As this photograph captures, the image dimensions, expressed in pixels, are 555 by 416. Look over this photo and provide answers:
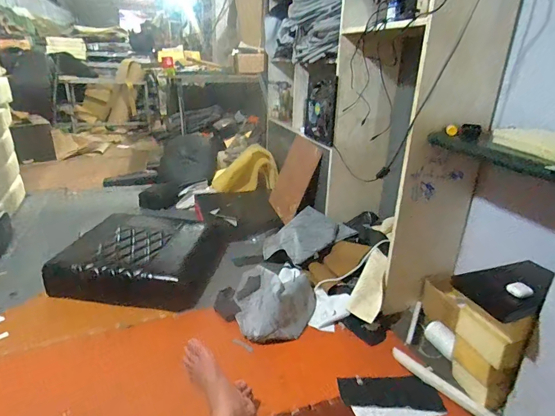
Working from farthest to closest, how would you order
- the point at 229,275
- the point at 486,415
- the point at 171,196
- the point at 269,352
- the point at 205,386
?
the point at 171,196 > the point at 229,275 > the point at 269,352 > the point at 486,415 > the point at 205,386

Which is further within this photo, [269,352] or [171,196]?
[171,196]

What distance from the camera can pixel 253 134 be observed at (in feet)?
8.359

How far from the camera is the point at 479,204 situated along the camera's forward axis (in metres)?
1.175

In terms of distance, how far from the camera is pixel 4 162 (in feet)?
6.161

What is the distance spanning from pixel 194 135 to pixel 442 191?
1.804m

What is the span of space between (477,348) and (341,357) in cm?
37.4

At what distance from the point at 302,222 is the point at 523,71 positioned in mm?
957

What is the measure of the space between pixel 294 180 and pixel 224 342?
89.1 centimetres

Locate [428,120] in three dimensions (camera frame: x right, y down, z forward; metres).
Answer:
(0.442, -0.257, 1.049)

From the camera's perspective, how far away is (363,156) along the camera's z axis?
4.998 ft

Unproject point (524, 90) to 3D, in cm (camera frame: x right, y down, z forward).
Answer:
(72.3, -34.3, 104.8)

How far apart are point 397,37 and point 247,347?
1.062 metres

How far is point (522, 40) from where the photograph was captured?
99.0cm

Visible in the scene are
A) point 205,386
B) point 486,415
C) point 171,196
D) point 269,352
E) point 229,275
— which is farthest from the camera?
point 171,196

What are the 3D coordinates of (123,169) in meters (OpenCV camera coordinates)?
(-1.141, -0.287, 2.667)

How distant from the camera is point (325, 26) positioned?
1.432 metres

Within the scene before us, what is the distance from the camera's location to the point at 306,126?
68.54 inches

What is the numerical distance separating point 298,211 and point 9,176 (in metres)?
1.571

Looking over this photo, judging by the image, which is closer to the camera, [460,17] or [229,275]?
[460,17]

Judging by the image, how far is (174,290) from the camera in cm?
131.9

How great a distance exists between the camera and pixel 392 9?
115.2 cm
